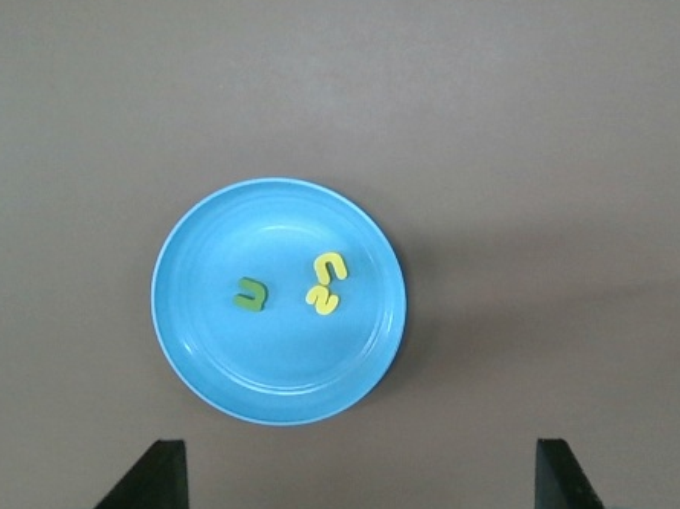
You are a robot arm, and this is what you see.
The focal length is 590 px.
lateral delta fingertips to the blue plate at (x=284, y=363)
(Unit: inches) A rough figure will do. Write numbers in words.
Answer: left by three inches
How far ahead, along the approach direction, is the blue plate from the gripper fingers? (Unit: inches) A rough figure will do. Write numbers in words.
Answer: twelve inches
